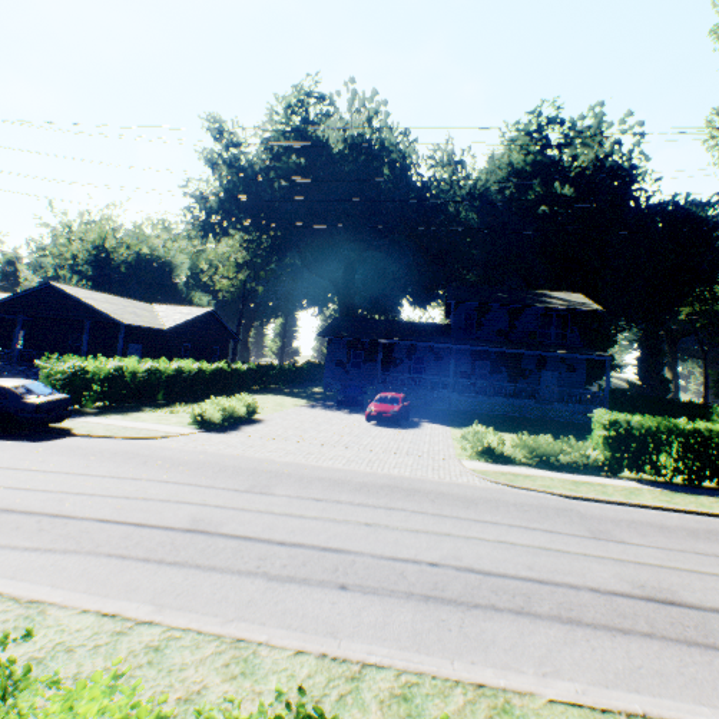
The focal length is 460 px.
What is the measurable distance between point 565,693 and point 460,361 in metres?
31.8

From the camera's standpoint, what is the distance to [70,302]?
30.1 metres

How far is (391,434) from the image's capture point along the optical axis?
22.2 m

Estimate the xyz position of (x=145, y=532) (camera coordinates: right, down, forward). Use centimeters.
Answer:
(-381, 305, 845)

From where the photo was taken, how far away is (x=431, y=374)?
3640cm

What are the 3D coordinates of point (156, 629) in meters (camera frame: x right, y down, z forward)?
(-2.32, 3.08, 5.49)

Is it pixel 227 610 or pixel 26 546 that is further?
pixel 26 546

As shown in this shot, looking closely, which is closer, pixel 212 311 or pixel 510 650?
pixel 510 650

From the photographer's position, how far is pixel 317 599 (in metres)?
6.64

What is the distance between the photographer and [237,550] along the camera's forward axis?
7.99 meters

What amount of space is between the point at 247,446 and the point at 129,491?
5.93 metres

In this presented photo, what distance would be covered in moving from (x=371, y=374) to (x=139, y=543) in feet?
97.4

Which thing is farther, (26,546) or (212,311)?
(212,311)

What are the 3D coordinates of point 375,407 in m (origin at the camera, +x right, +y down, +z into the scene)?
(0.93, 2.57, 25.32)

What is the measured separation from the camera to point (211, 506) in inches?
396

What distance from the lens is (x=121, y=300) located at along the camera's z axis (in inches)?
1387

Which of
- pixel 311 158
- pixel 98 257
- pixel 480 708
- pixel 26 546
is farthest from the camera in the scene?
pixel 98 257

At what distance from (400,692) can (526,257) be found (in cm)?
5684

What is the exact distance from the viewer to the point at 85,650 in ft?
16.5

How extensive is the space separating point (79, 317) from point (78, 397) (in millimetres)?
11265

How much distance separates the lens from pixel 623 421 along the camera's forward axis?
1614cm

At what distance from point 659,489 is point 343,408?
2026cm

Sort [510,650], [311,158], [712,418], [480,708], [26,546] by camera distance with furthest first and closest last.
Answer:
1. [311,158]
2. [712,418]
3. [26,546]
4. [510,650]
5. [480,708]
